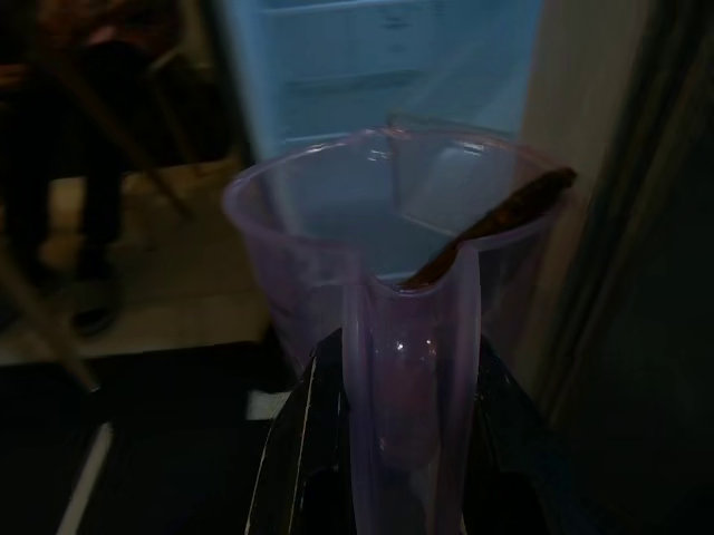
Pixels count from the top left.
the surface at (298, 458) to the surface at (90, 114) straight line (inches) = 44
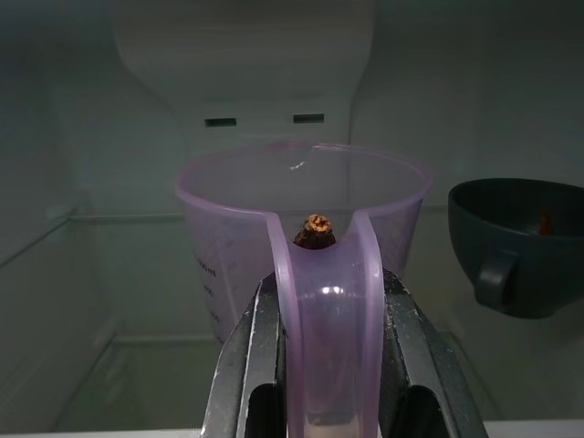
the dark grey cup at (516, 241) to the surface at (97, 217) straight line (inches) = 15
